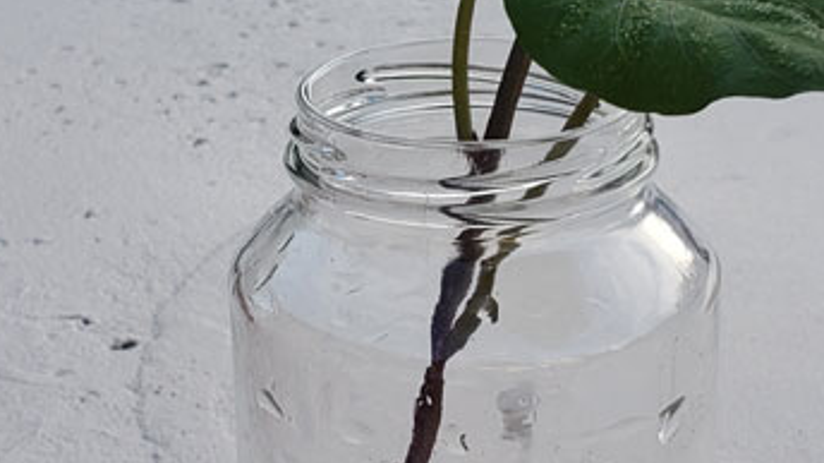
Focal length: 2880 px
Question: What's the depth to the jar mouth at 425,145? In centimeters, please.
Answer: 50 centimeters from the camera.

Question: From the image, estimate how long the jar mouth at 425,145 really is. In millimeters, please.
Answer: 64 millimeters end to end.

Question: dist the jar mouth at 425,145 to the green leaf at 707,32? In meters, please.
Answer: Somewhere around 0.07 meters.

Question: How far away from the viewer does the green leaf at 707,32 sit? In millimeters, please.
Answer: The depth is 441 millimeters.

